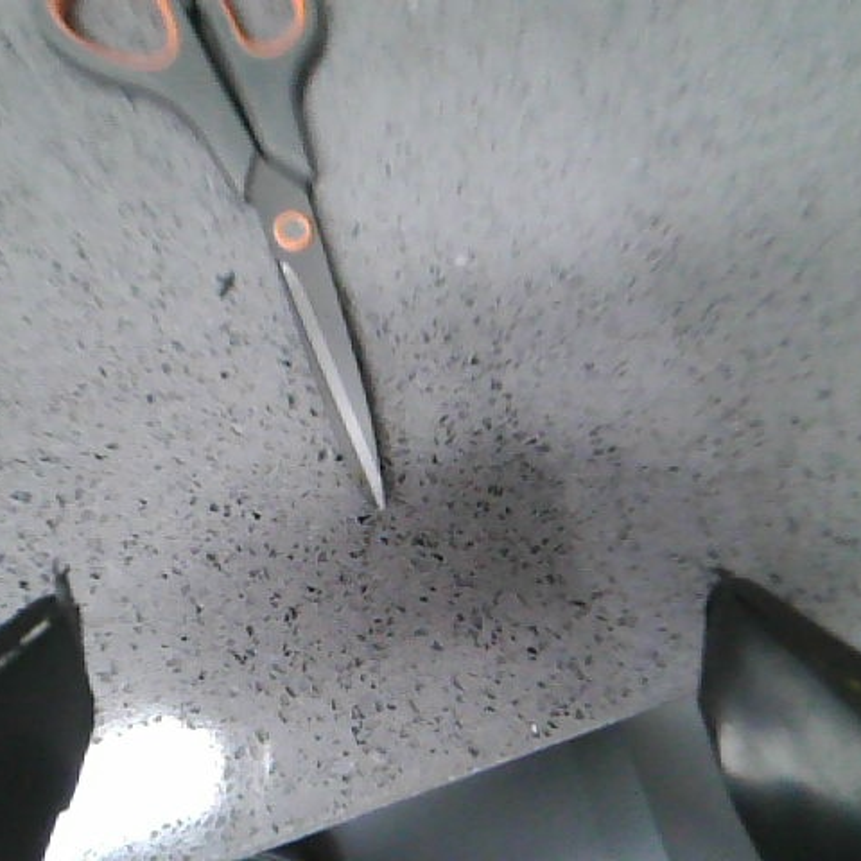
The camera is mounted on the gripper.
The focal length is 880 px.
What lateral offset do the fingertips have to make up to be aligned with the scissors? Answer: left: 1.8in
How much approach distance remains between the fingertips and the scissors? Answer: about 7.0in
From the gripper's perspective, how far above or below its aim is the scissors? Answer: up: 2.8in
